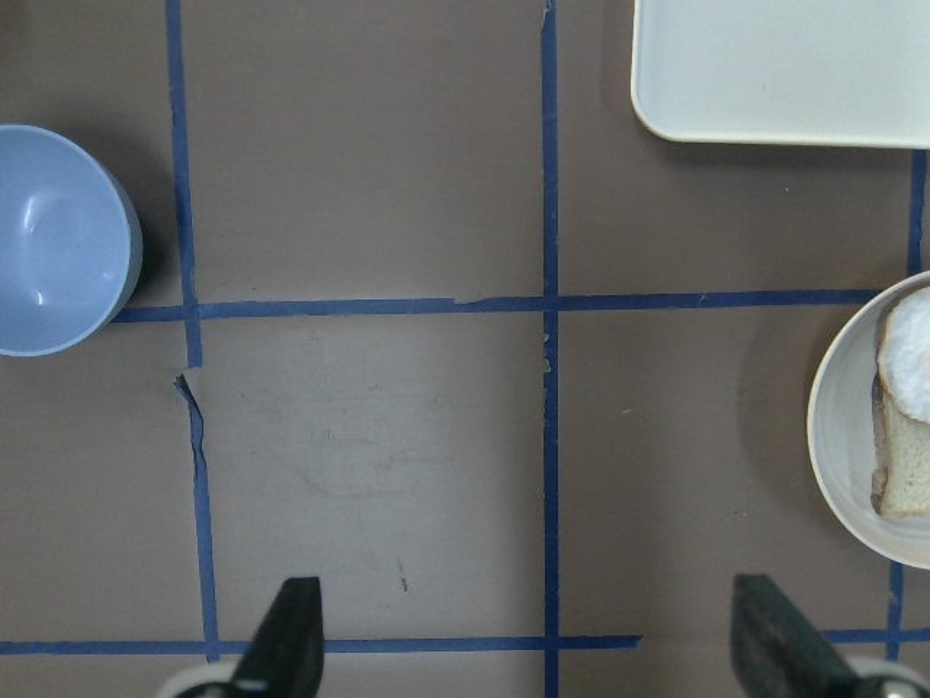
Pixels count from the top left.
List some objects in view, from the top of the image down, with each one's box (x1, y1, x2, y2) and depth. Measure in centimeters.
white tray: [631, 0, 930, 148], 42.8 cm
blue bowl: [0, 125, 142, 356], 43.8 cm
white plate: [808, 272, 930, 569], 44.7 cm
bread slice: [872, 375, 930, 518], 44.0 cm

